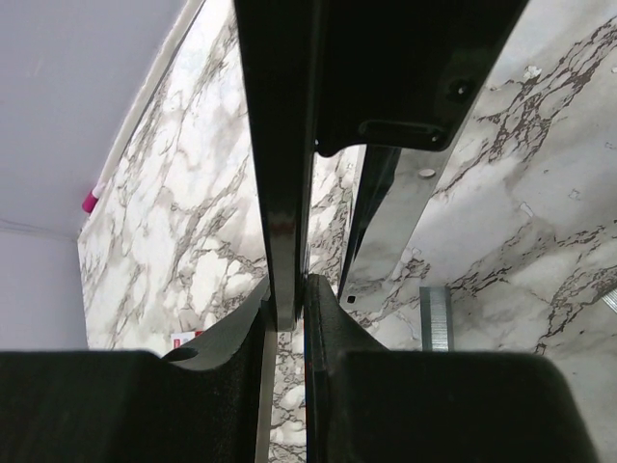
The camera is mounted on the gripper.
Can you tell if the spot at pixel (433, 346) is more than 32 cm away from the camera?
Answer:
no
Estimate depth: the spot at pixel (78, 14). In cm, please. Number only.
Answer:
38.0
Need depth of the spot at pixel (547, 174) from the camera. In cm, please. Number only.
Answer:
15.1
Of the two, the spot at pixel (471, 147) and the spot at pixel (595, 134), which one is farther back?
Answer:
spot at pixel (471, 147)
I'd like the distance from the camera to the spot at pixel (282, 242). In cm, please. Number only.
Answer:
8.7
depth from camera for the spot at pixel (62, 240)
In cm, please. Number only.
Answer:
59.2
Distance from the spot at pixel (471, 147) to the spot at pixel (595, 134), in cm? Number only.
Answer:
4.6
